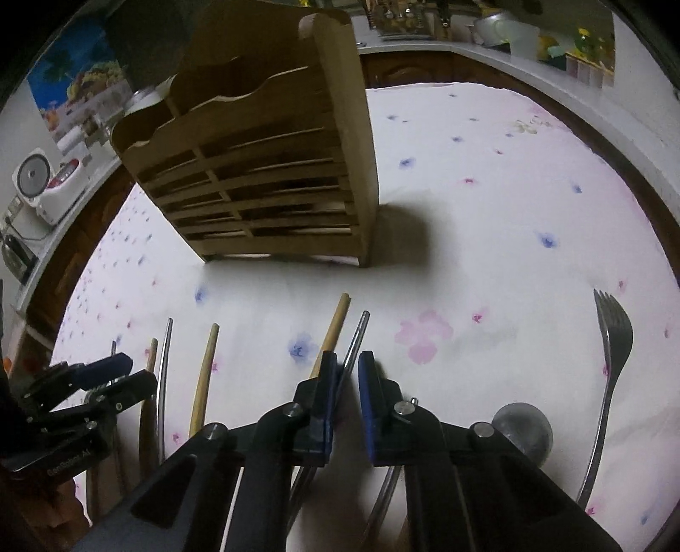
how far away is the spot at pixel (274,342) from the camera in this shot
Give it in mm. 142 mm
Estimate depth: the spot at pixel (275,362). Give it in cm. 14 cm
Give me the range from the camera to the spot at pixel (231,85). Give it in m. 0.10 m
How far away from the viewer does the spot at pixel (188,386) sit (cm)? 14 cm
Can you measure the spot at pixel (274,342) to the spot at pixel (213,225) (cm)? 9 cm
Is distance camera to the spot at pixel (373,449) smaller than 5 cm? no
